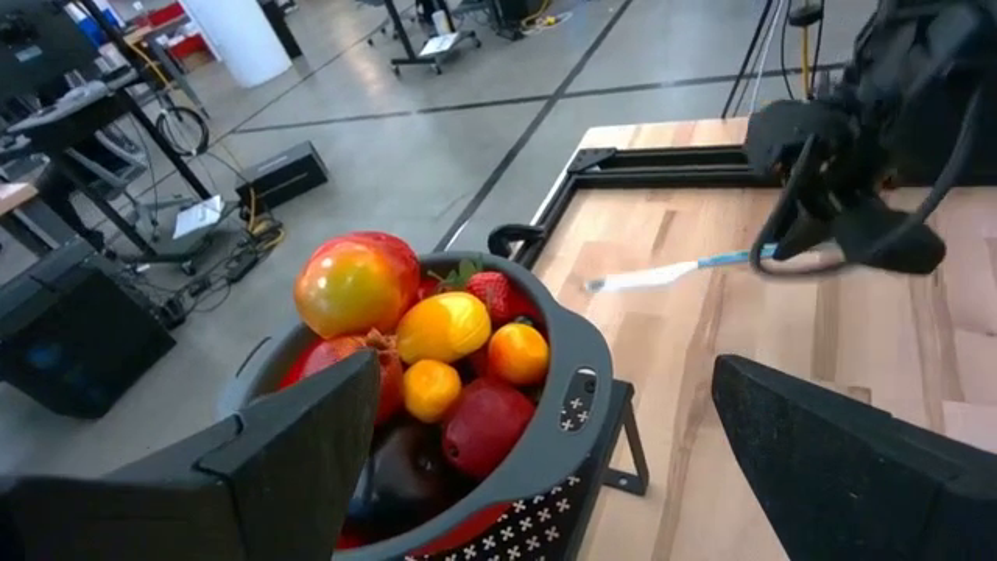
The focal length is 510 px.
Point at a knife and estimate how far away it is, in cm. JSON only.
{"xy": [662, 276], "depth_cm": 56.6}
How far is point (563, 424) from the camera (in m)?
0.22
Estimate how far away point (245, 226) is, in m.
2.98
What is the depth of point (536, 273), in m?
0.64
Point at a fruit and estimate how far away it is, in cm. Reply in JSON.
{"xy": [421, 366], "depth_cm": 25.3}
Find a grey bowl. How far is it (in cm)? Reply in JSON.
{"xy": [544, 412], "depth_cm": 22.5}
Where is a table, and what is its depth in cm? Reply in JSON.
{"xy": [873, 346], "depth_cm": 42.7}
